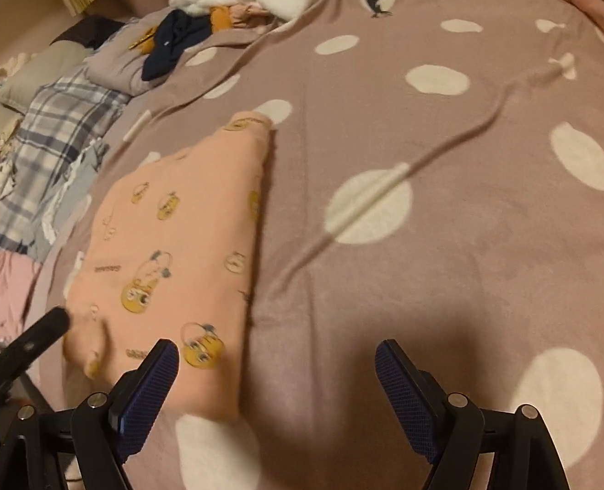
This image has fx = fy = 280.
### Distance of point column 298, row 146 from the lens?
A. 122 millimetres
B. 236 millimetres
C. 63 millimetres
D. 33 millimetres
B. 236 millimetres

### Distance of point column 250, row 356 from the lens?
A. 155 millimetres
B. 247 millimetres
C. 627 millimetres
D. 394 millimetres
A. 155 millimetres

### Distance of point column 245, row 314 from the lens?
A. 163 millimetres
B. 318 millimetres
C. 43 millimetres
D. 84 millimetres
A. 163 millimetres

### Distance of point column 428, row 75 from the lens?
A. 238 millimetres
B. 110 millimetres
A. 238 millimetres

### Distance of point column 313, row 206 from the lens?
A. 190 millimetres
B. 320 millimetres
A. 190 millimetres

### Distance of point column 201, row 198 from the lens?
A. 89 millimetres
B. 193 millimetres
B. 193 millimetres

